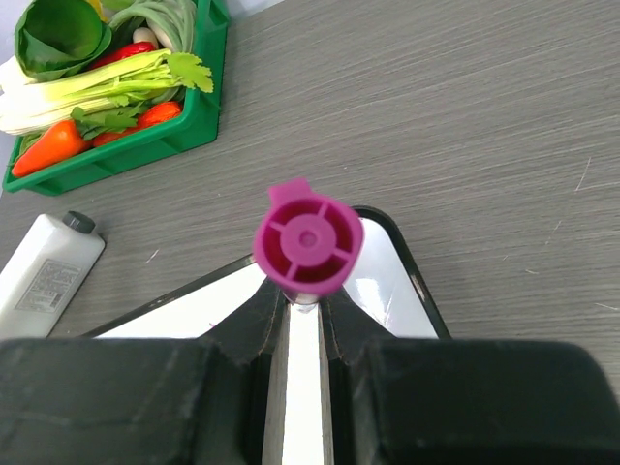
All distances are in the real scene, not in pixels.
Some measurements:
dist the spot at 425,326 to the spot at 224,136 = 353 mm.
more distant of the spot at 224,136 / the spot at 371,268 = The spot at 224,136.
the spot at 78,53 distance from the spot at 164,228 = 235 mm.
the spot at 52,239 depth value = 443 mm.
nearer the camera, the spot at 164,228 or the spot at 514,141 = The spot at 514,141.
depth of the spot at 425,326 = 190 mm.
